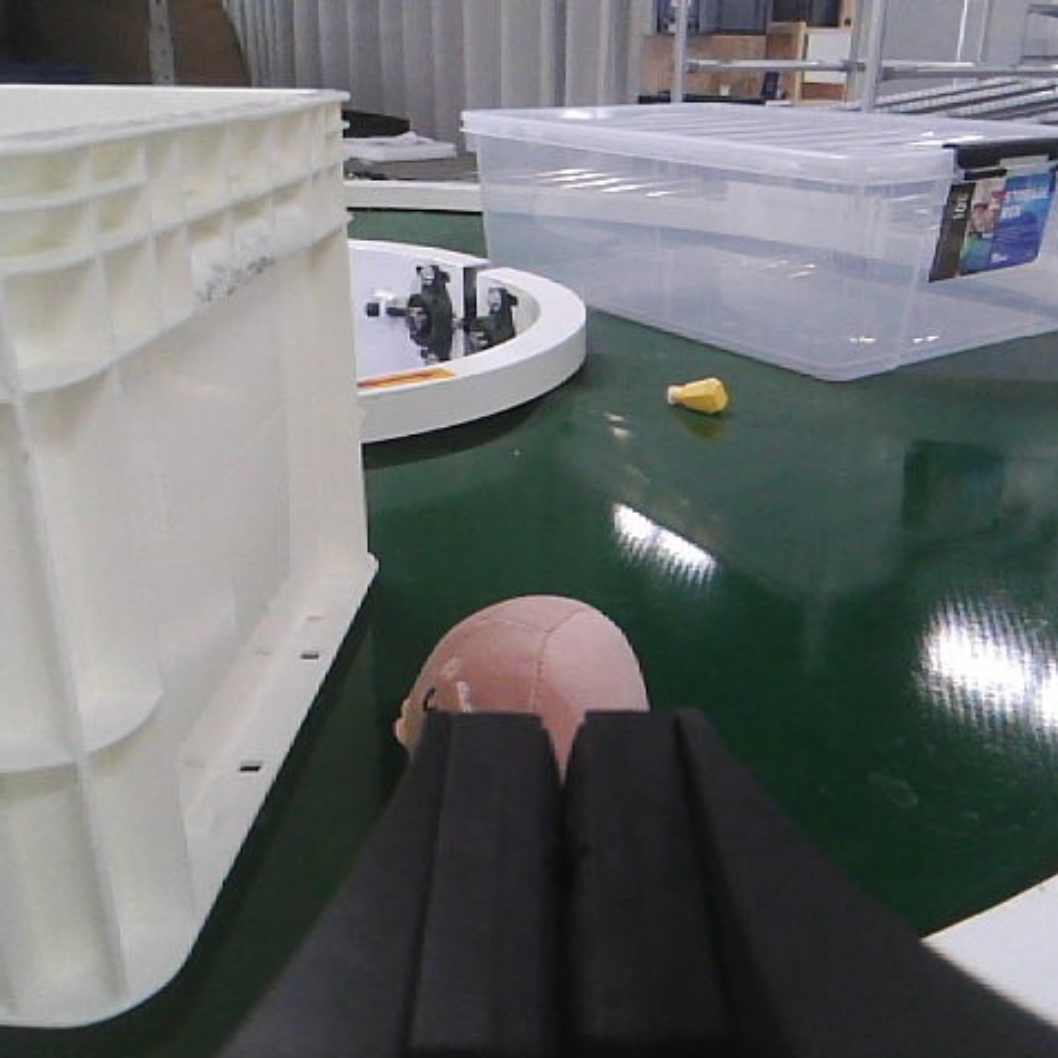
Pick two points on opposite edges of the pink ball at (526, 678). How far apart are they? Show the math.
Actual size ≈ 7.4 cm
Edges: (427, 663), (647, 698)
Apparent size = √((647 − 427)² + (698 − 663)²) = 223 px
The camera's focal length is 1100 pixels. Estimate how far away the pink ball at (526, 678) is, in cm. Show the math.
Distance = focal length × actual size / apparent size = 1100 × 7.4 / 223 = 36.5 cm
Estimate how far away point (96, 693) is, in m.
0.27
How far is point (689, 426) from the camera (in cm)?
76.7
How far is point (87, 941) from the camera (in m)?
0.29
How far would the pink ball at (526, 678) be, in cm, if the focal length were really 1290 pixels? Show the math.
Distance = focal length × actual size / apparent size = 1290 × 7.4 / 223 = 42.8 cm
